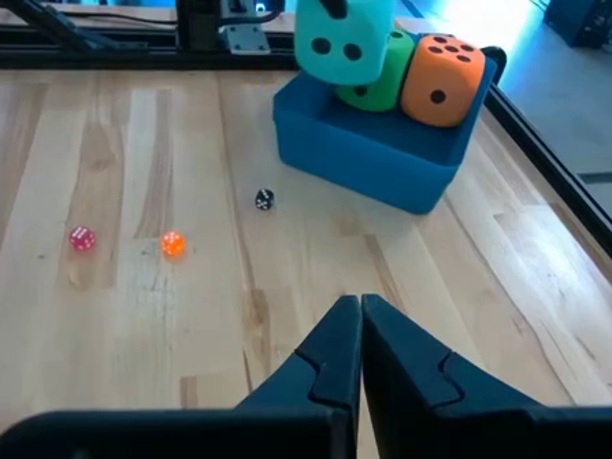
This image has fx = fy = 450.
Would a robot be mistaken if it reported that the small red die at (84, 239) appears left of the orange die at (445, 73) in the camera image? No
Looking through the back of a transparency of this image, is the small red die at (84, 239) on the right or left of the orange die at (445, 73)? Right
